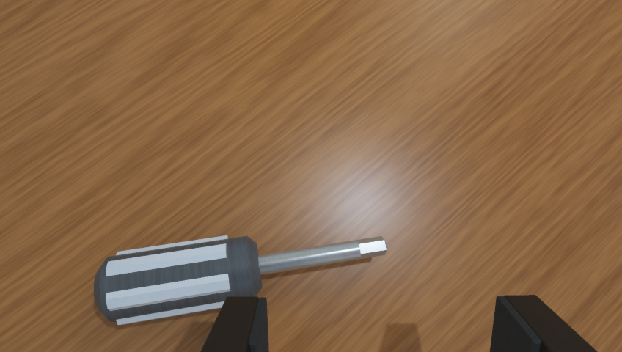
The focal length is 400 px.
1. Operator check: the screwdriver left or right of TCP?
left
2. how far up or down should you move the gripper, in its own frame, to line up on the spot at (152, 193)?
up by 0.018 m
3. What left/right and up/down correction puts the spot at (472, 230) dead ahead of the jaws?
right by 0.048 m and up by 0.001 m
